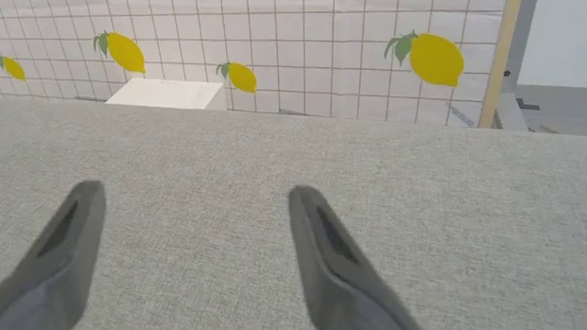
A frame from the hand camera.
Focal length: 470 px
### what depth is point 60,92 at
(Unit: mm)
roughly 1043 millimetres

### Could you estimate how far point 561,289 is from the camera, in mm?
roughly 233 millimetres

### Along the viewing direction, how far away is point 24,54, in mm?
roughly 1010 millimetres

